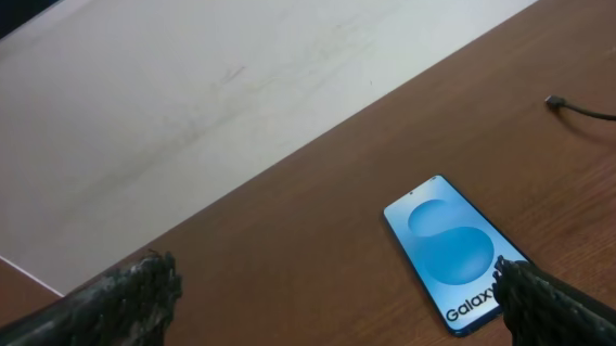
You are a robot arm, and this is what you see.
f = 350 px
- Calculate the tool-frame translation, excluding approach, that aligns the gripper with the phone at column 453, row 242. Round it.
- right: 9 cm / down: 13 cm
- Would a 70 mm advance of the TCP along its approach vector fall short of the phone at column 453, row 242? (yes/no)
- yes
